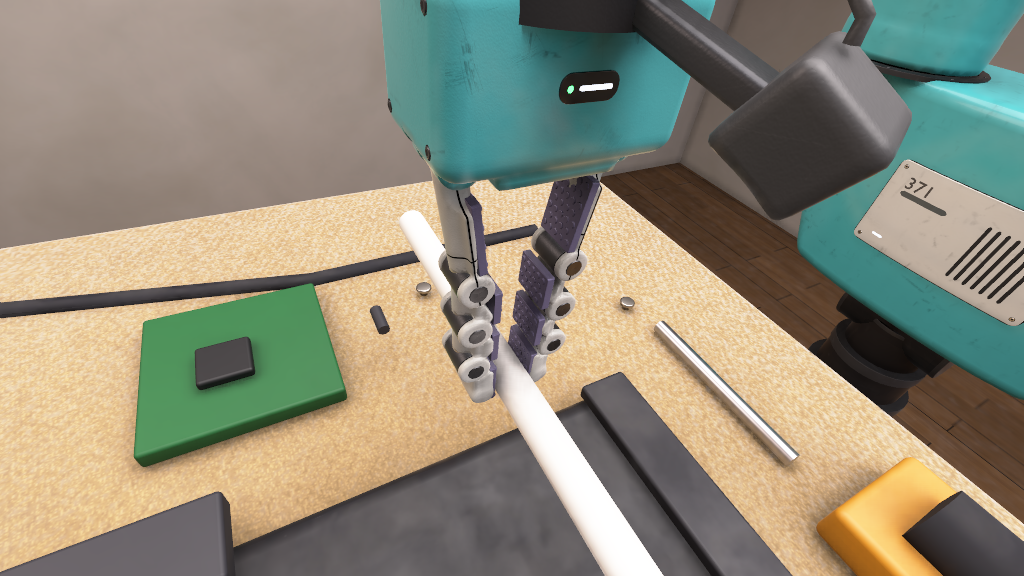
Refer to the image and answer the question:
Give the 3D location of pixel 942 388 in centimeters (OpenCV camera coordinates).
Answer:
(137.7, 32.1, 146.6)

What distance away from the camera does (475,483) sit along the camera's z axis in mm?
299

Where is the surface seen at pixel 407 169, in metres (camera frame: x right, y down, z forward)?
(-0.411, -0.466, 1.803)

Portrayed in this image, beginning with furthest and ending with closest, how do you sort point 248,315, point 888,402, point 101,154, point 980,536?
point 101,154 > point 888,402 > point 248,315 > point 980,536

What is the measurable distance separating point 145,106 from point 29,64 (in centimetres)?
23.0

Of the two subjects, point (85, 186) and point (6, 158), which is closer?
point (6, 158)

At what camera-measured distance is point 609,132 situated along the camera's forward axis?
0.443 feet

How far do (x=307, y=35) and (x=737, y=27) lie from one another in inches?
72.08

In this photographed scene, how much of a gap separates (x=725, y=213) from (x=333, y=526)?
2.266 meters

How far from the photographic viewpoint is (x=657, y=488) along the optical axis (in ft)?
0.978

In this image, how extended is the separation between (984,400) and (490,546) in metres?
1.916

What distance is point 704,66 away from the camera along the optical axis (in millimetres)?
97

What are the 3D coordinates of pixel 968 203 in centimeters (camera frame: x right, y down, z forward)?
(46.7, -8.6, 46.8)

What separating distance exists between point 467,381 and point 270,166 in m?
1.633

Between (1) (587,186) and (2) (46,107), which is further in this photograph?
(2) (46,107)

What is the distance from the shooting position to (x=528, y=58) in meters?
0.108

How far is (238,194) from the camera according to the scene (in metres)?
1.565

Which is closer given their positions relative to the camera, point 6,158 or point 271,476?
point 271,476

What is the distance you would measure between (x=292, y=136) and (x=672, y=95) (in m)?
1.658

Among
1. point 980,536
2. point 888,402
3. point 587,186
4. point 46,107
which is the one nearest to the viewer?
point 587,186

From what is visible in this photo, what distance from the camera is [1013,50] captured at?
4.455 ft

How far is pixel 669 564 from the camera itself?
27.4 cm

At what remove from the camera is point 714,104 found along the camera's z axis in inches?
89.63
